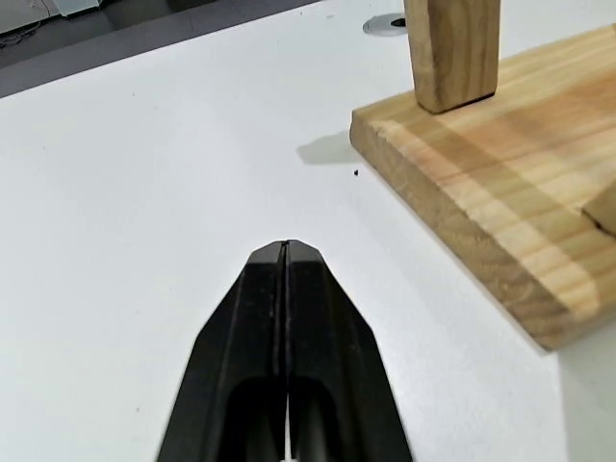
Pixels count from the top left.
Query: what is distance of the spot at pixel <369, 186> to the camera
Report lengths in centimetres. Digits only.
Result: 17.0
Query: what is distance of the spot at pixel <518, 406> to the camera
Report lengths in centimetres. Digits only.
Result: 9.4
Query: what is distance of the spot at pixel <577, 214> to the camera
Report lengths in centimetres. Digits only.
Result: 11.2
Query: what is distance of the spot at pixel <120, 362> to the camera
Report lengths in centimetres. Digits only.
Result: 12.6
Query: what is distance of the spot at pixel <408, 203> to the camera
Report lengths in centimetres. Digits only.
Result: 15.5
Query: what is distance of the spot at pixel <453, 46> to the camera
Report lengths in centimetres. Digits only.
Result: 14.6
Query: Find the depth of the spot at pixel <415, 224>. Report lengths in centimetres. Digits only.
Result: 14.7
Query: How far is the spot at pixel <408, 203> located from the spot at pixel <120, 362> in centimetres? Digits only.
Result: 15.5
